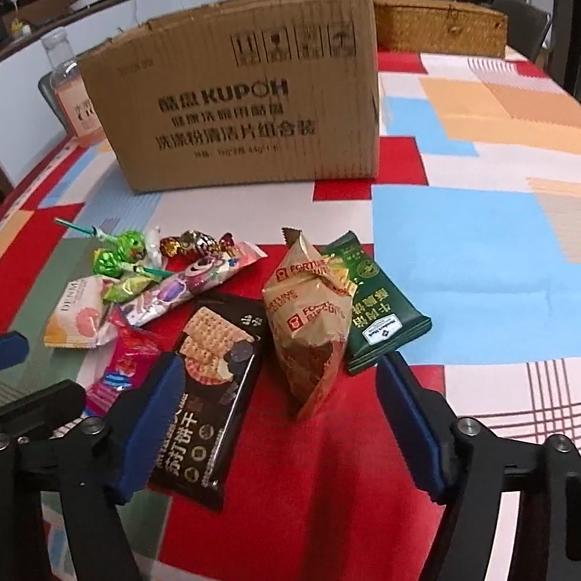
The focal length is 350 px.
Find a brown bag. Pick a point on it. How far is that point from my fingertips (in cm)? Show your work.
Where the fingertips would meet: at (282, 358), depth ≈ 12.9 cm
Brown bag: at (308, 302), depth ≈ 14.5 cm
Forward = object depth - fingertip depth = 14.5 - 12.9 = 1.6 cm
Right of the fingertips ≈ 1.1 cm
Down from the fingertips ≈ -2.0 cm
Total distance = √(forward² + right² + down²) = √(1.6² + 1.1² + (-2.0)²) = 2.8 cm
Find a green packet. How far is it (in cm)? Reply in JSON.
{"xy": [386, 320], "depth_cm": 17.8}
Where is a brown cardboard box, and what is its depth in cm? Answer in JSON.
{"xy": [257, 88], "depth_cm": 22.3}
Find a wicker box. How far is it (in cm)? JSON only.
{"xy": [408, 24], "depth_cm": 46.3}
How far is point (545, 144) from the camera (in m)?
0.282
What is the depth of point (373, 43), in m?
0.188
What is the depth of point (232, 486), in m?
0.144
